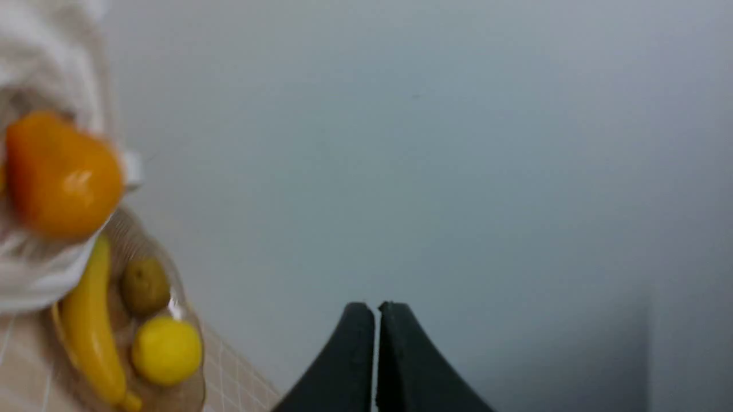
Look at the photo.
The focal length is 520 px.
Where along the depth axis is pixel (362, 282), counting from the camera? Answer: Approx. 745 millimeters
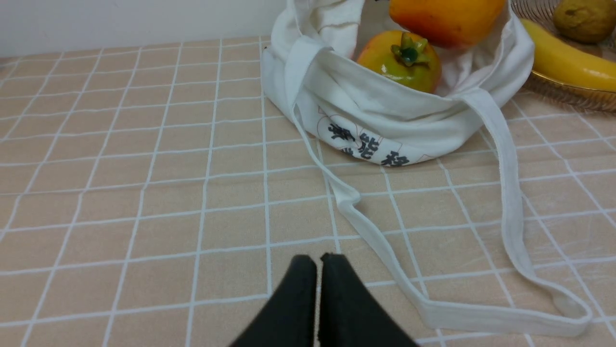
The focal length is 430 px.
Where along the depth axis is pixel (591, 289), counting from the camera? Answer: Approx. 267 millimeters
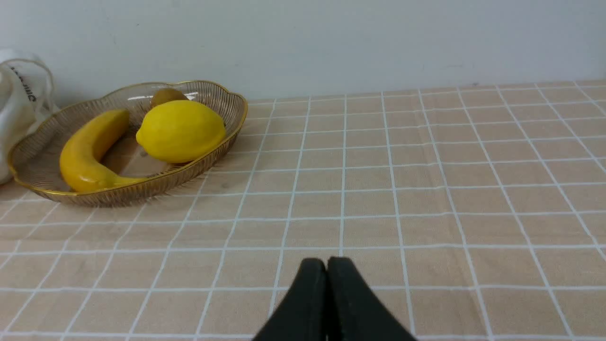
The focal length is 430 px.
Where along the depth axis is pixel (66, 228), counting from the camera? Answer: Approx. 401 millimeters
